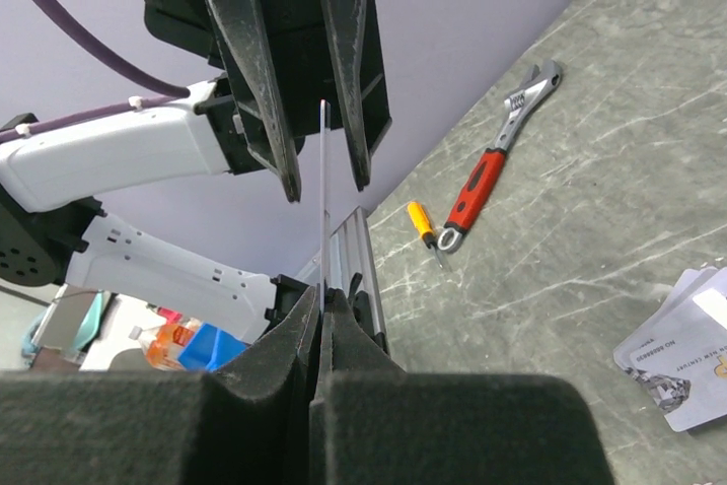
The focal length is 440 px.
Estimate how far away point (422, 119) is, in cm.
67.2
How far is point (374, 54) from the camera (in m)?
0.21
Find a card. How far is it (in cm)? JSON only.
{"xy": [700, 364], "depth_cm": 25.9}
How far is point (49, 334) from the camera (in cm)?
91.4
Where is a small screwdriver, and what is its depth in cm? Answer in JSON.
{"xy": [419, 218], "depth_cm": 57.6}
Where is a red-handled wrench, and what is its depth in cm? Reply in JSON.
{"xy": [541, 80], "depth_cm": 50.0}
